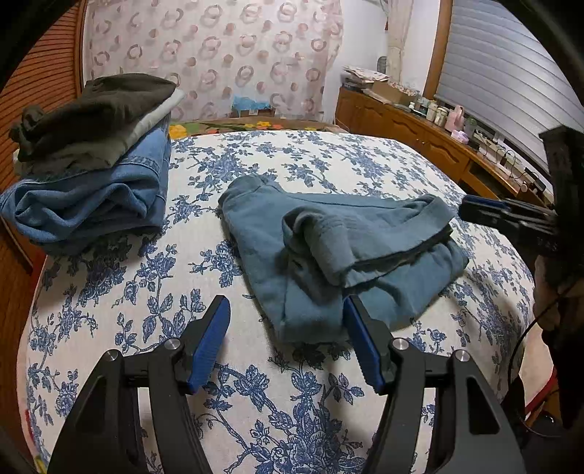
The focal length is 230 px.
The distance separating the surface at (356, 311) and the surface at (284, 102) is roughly 217.5cm.
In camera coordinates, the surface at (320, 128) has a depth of 130.8cm.
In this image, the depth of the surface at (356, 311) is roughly 10.1cm.
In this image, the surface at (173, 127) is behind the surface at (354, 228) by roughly 91.8cm.
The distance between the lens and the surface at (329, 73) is 168.7cm.
